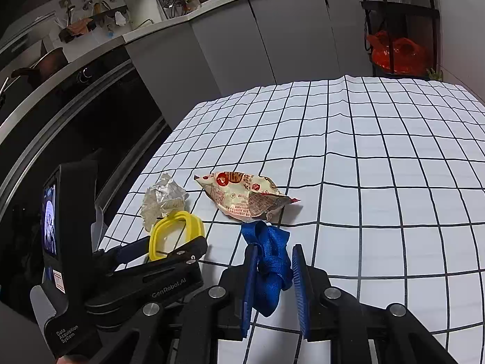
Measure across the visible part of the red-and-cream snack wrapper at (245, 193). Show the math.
True size ~ 4.4 cm
Endpoints: (241, 220), (249, 174)
Size in pixels = sqrt((249 - 241)**2 + (220 - 174)**2) = 47 px
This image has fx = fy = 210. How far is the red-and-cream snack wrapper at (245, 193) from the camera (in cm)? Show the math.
Depth = focal length * true size / size in pixels = 210 * 4.4 / 47 = 19.7 cm
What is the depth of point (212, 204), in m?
0.25
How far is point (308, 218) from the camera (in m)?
0.20
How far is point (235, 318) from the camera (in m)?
0.07
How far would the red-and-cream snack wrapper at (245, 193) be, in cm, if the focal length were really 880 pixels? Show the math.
Depth = focal length * true size / size in pixels = 880 * 4.4 / 47 = 82.4 cm
